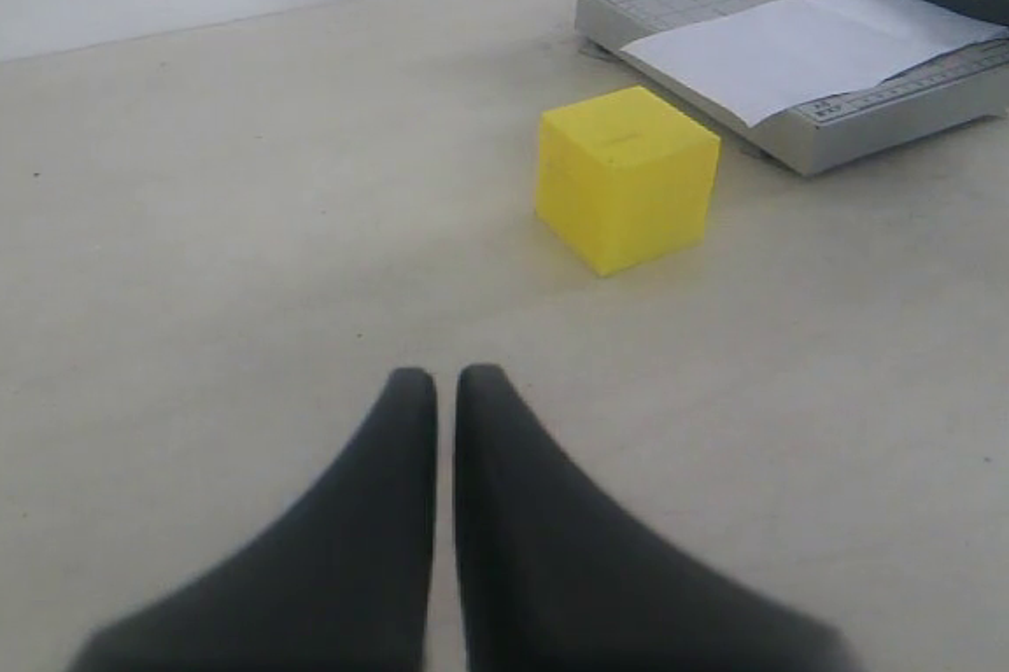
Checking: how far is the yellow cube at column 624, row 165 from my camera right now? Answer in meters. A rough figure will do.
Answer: 0.37 meters
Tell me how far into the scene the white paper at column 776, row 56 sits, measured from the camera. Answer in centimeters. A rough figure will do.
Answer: 50 centimeters
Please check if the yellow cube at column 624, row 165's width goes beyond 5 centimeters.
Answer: yes
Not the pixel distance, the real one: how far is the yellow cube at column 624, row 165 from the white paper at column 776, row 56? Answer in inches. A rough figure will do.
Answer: 8 inches
